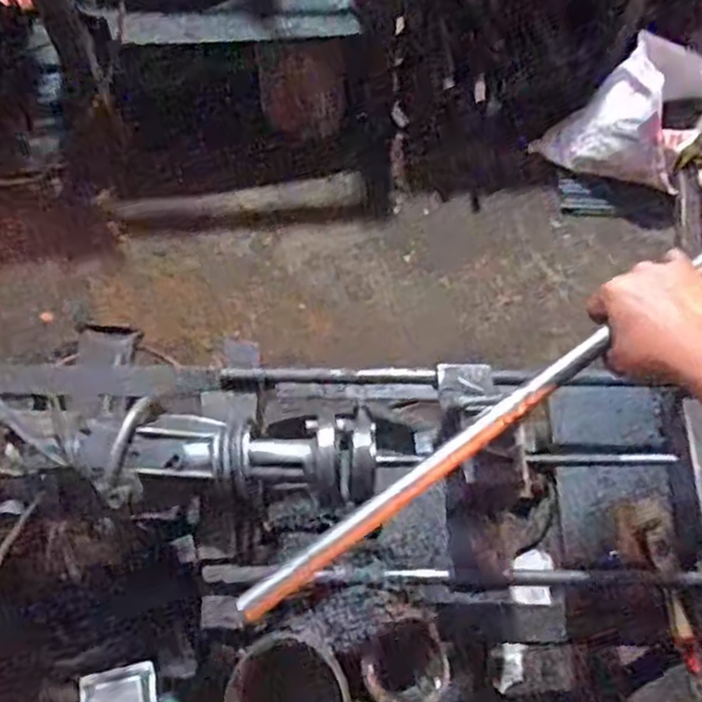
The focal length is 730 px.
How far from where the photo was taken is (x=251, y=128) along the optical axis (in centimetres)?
167.8

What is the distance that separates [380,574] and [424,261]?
1060 mm

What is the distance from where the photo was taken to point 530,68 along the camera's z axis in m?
1.582

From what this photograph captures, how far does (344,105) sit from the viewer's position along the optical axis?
1.665m

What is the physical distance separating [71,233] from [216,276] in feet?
1.127

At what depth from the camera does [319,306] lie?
1601mm

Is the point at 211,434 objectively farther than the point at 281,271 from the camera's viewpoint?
No

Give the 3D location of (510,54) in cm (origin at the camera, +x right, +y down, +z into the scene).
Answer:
(32.9, -61.1, 155.4)

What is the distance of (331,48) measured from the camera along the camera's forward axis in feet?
5.230

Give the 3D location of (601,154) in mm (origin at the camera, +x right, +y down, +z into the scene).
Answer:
(552, -430, 1641)

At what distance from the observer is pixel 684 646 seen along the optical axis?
0.704 metres

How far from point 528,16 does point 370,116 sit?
1.247 feet

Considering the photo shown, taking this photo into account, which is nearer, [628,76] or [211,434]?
[211,434]

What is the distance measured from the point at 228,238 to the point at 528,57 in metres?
0.752

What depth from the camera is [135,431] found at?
65.7 centimetres

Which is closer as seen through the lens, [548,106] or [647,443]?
[647,443]

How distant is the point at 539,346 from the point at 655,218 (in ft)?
1.535

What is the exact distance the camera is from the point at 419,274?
64.50 inches

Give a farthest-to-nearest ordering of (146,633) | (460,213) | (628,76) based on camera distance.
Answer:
(460,213) → (628,76) → (146,633)

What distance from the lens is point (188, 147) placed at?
1.667 m

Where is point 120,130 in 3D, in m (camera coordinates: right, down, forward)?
(-0.499, -0.475, 1.605)

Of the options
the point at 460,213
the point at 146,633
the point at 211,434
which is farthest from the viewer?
the point at 460,213

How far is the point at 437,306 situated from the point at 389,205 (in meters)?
0.277
